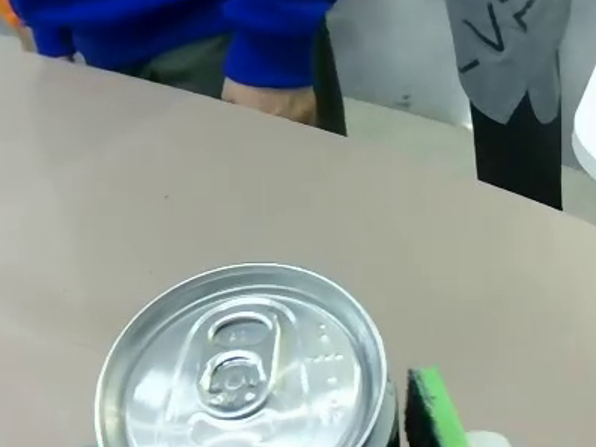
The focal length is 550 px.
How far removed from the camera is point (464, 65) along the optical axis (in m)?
0.894

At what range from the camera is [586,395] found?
7.90 inches

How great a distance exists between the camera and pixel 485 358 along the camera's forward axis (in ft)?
0.732

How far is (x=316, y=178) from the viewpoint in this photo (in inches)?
12.74

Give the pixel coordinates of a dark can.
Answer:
[244, 405]

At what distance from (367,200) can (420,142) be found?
1439 millimetres

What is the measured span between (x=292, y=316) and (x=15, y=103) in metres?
0.503

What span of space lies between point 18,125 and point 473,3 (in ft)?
2.204

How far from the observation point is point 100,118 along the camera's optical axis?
43.2 cm

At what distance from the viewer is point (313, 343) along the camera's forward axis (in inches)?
4.21

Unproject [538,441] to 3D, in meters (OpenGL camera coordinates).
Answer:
(0.097, -0.086, -0.193)

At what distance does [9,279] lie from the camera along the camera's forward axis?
321 mm

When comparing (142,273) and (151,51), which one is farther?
(151,51)

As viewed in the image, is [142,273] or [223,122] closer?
[142,273]

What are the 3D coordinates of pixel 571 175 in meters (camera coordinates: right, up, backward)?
(0.794, 0.146, -1.453)

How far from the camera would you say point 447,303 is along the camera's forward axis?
24.7 cm

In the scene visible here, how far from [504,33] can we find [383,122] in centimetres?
99.5

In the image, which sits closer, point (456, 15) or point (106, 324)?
point (106, 324)
